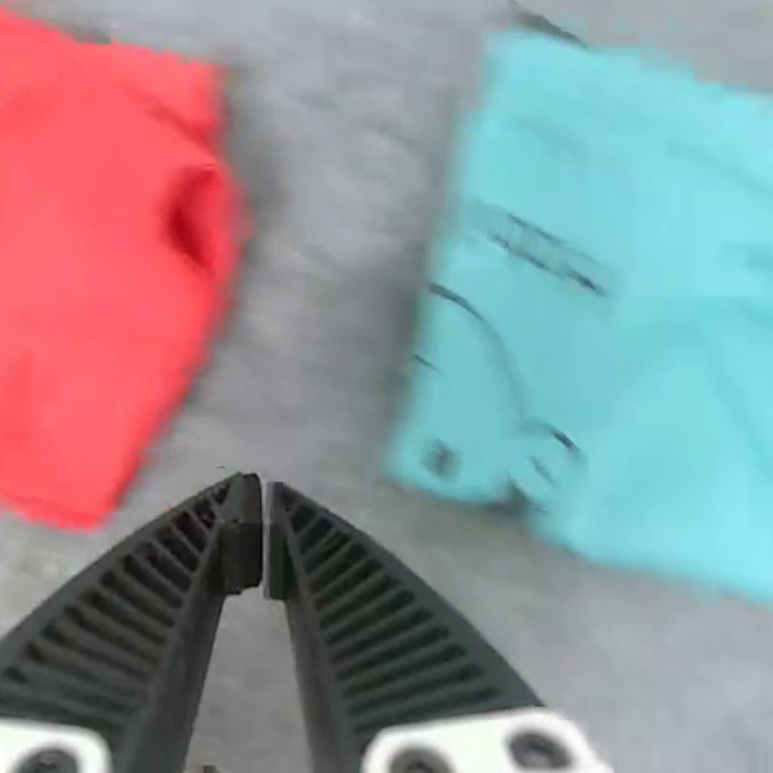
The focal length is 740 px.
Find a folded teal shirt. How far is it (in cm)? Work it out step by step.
Position in the image: (626, 293)
Edges: (592, 560), (701, 82)
Size in the image = √((701 − 592)² + (560 − 82)²) = 490 px
Physical size ≈ 16.6 cm
Depth = focal length × physical size / size in the image = 740 × 16.6 / 490 = 25.1 cm
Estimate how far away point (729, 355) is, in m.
0.249
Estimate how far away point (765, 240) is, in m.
0.253
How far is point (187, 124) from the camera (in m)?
0.251
